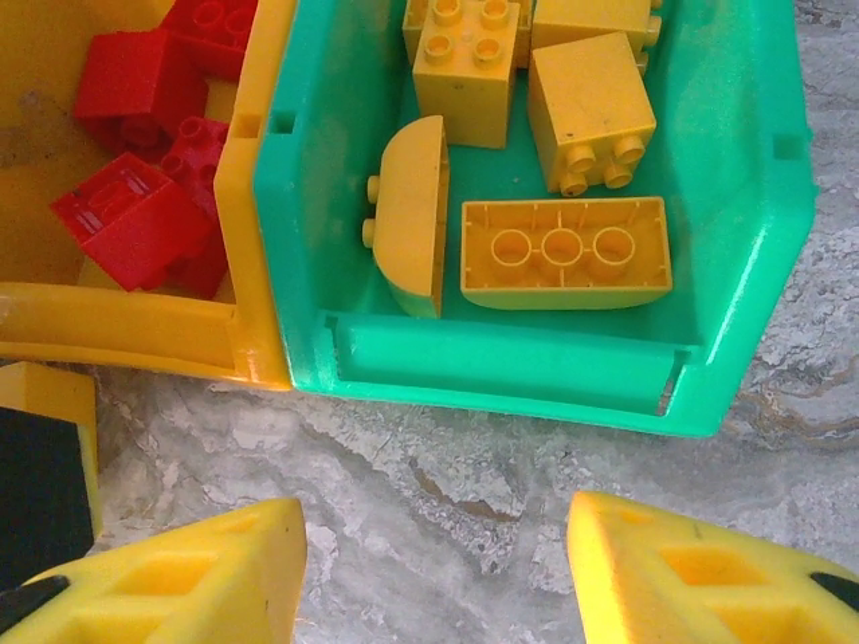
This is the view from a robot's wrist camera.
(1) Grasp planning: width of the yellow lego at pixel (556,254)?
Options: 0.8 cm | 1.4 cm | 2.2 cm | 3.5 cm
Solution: 3.5 cm
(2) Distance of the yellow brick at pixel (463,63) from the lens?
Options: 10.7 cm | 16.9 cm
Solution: 16.9 cm
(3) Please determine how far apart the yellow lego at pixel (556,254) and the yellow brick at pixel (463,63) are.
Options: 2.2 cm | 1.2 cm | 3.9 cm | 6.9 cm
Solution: 6.9 cm
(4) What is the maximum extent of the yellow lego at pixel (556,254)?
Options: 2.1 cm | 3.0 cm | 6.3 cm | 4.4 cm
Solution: 6.3 cm
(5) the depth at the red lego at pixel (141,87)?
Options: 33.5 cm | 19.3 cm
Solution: 19.3 cm
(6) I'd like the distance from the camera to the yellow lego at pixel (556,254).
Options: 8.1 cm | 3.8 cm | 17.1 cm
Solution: 17.1 cm
